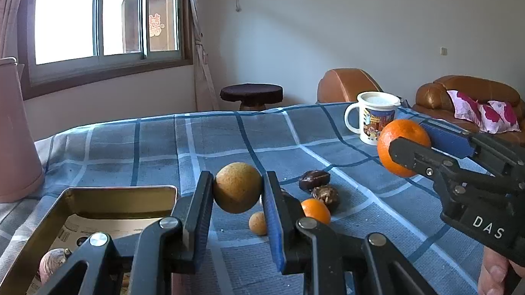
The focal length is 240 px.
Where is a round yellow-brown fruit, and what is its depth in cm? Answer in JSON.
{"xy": [237, 186], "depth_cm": 10.7}
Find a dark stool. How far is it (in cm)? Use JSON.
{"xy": [251, 94], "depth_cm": 217.9}
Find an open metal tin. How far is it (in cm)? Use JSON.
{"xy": [80, 209], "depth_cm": 23.3}
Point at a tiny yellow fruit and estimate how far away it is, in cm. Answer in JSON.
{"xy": [258, 223], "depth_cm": 22.4}
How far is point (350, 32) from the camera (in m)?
2.230
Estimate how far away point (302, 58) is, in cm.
247.4
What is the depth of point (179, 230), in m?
0.075
